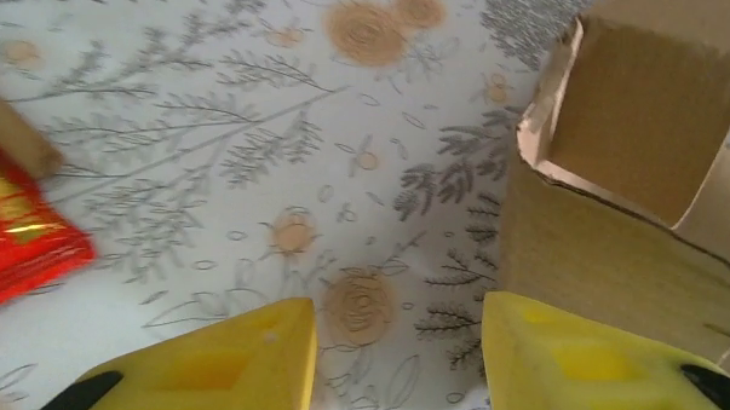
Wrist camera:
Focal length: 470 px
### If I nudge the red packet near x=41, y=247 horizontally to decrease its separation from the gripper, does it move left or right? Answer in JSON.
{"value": "right"}

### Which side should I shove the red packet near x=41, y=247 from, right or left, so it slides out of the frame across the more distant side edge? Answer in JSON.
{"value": "left"}

